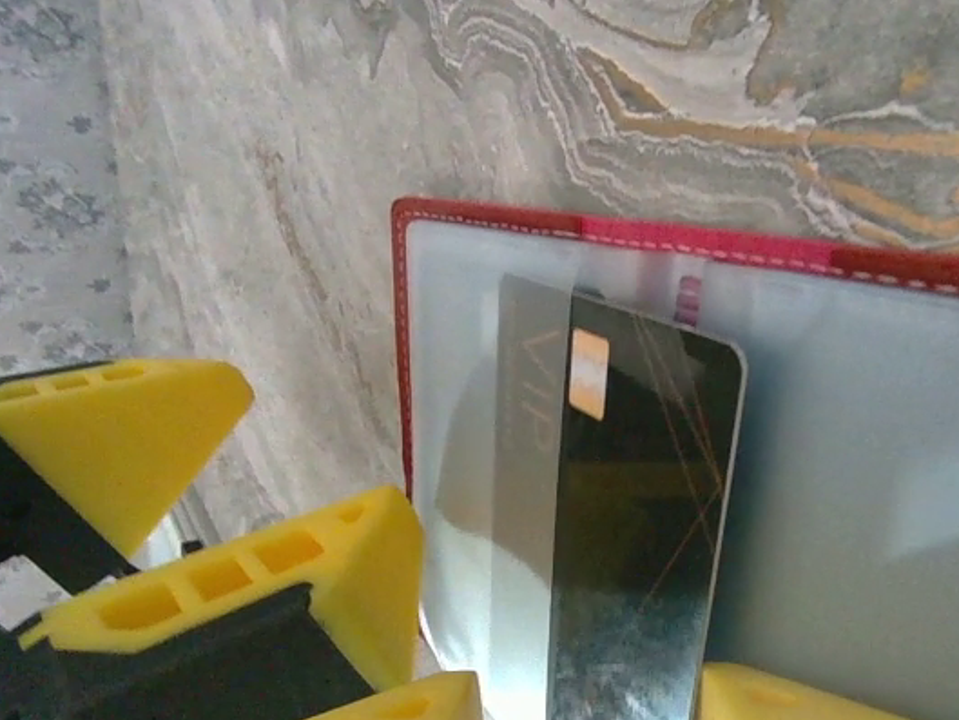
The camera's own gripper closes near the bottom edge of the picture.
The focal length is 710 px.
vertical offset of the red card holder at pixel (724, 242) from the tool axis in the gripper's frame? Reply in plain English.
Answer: In the gripper's frame, the vertical correction needed to align with the red card holder at pixel (724, 242) is 55 millimeters up.
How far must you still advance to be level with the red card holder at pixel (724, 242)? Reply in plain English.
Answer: Counting only the direction the gripper points, the red card holder at pixel (724, 242) is ahead of the jaw tips by 23 millimeters.
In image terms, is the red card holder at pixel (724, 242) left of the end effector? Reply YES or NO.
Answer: NO.
